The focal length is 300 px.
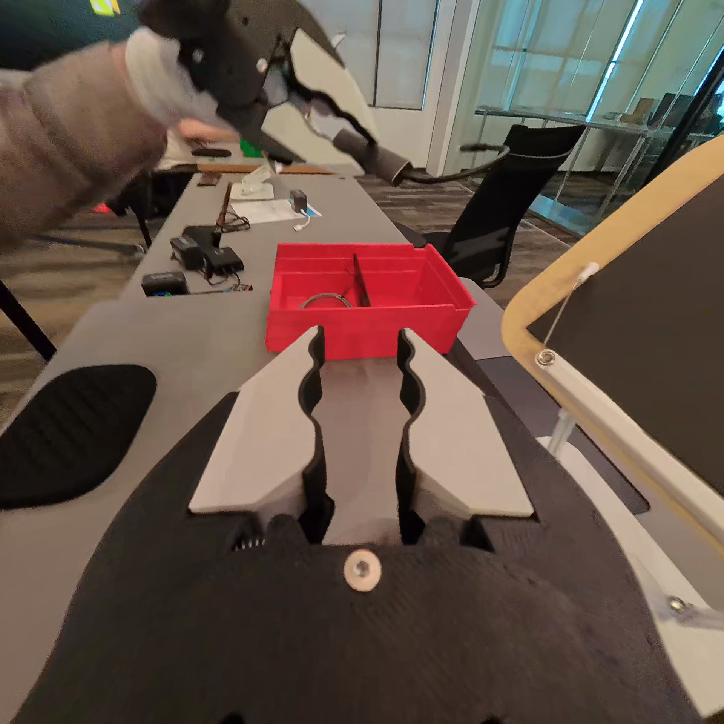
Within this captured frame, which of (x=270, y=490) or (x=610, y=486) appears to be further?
(x=610, y=486)

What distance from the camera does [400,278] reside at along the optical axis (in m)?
0.598

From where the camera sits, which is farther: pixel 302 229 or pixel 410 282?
pixel 302 229

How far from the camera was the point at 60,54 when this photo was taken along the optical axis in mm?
2309

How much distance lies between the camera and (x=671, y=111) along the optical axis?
3950 mm

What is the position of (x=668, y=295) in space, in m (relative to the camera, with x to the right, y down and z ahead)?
(0.209, -0.045, 0.207)

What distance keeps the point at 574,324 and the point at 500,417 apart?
0.203 meters

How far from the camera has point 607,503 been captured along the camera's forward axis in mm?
326

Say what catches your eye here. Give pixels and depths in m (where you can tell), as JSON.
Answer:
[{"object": "black chair", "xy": [501, 219], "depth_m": 1.237}, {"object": "red bin", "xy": [368, 341], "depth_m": 0.446}, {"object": "wood-rimmed dark panel", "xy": [611, 282], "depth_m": 0.233}, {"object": "cable coil", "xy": [325, 299]}, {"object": "grey table", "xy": [196, 333], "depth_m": 0.500}, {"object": "black divider", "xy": [361, 280], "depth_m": 0.504}]

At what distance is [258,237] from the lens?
0.940 meters

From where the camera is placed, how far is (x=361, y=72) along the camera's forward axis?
3.958 metres

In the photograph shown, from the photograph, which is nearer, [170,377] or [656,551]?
[656,551]

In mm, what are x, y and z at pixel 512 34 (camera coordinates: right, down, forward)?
(1922, -4178, 3875)

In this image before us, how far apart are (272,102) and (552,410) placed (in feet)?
1.557

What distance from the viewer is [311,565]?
0.050 metres

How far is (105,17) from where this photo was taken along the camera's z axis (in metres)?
2.236

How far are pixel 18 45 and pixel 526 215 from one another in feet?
15.360

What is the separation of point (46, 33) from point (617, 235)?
12.946ft
